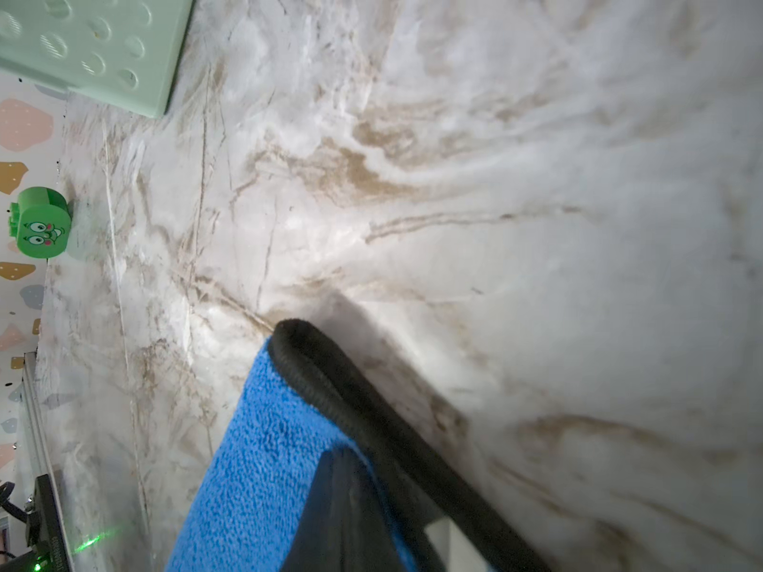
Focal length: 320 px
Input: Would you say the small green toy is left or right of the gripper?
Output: left
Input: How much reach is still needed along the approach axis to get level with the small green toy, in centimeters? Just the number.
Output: 24.3
